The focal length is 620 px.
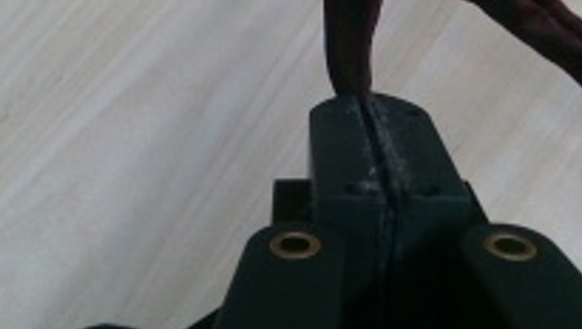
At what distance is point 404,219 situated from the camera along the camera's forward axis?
0.081m

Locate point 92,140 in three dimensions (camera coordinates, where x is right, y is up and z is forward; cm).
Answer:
(-6.2, 0.8, 19.4)

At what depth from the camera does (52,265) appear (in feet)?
0.618

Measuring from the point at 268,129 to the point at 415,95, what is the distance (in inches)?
1.90

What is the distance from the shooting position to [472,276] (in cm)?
7.1

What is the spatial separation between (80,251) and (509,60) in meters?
0.146

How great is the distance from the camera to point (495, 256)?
7.2 cm

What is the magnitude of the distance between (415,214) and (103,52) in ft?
0.483

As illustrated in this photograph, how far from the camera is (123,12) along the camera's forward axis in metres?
0.201

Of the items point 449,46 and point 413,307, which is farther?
point 449,46

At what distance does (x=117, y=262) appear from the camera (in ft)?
0.616

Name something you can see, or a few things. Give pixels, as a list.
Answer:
- strap (543, 29)

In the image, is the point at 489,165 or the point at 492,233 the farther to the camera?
the point at 489,165

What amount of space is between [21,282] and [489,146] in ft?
0.484

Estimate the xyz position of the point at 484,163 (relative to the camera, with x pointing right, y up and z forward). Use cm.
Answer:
(6.0, 0.1, 19.0)

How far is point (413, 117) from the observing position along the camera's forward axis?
0.357ft

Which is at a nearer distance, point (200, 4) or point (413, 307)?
point (413, 307)

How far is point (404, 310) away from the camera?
0.083m
